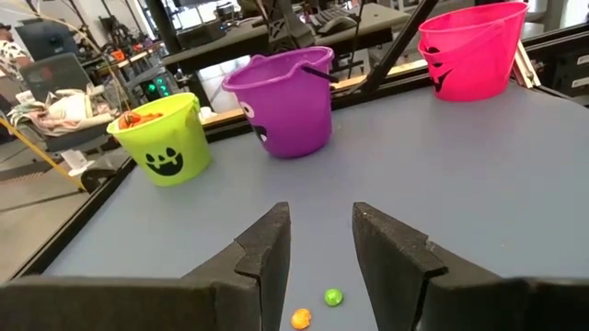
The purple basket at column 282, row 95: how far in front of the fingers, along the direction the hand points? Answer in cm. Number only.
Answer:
29.3
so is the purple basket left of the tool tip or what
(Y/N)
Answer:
Y
